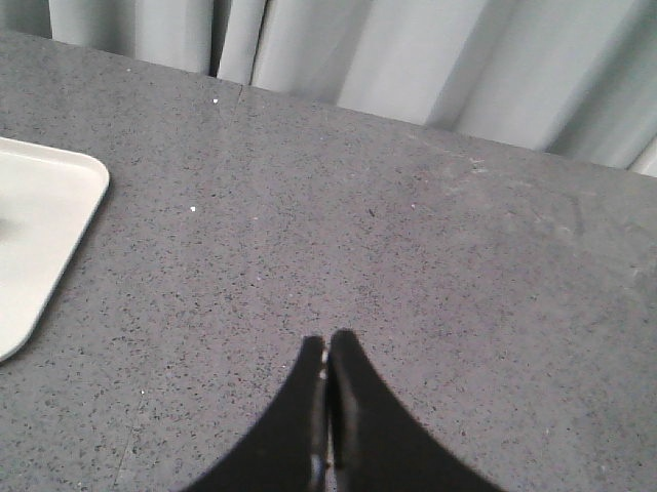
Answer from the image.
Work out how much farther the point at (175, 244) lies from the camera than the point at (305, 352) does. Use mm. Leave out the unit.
341
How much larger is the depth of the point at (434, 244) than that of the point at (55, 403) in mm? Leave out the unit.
188
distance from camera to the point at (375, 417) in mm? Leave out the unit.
78
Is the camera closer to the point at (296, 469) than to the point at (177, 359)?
yes
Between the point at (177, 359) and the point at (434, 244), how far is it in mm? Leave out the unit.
278
